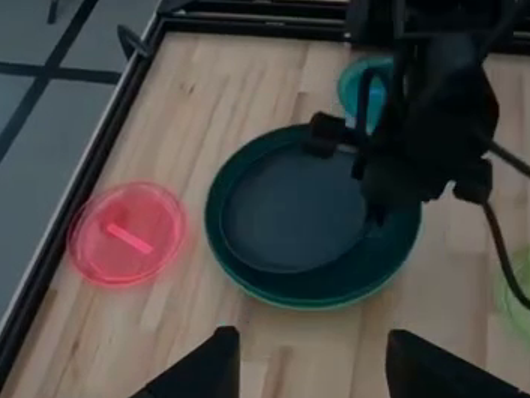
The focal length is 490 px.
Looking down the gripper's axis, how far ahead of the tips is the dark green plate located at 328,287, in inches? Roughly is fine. 15 inches
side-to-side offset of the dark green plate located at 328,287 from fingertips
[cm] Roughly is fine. right by 4 centimeters
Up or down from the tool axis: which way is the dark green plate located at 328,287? down
